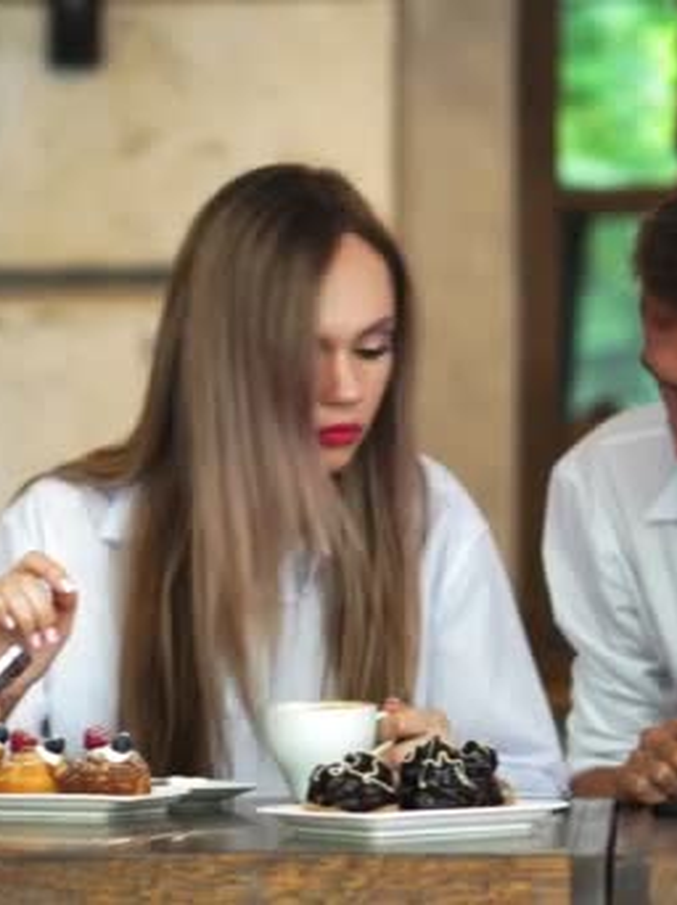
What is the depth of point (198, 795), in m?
4.116
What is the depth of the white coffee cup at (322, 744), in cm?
398.4
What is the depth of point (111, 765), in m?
3.934
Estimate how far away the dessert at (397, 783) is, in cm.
370.7
